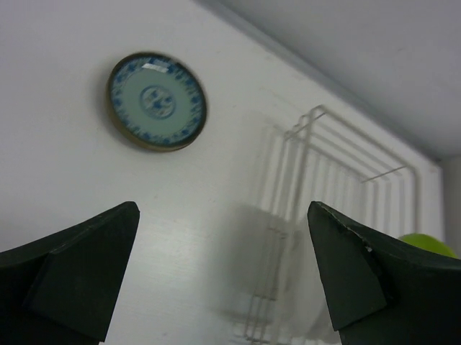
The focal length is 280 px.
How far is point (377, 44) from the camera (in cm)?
57.7
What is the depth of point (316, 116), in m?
0.60
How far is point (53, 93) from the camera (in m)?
0.36
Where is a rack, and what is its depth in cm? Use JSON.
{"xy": [328, 162], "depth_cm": 59.4}
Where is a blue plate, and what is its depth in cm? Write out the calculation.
Position in the image: (155, 97)
Opposite edges: (108, 101), (205, 101)
Size in pixels = 205 - 108 = 97 px
Real size ≈ 14.3 cm
Depth = focal length · real size / size in pixels = 280 · 14.3 / 97 = 41.3 cm
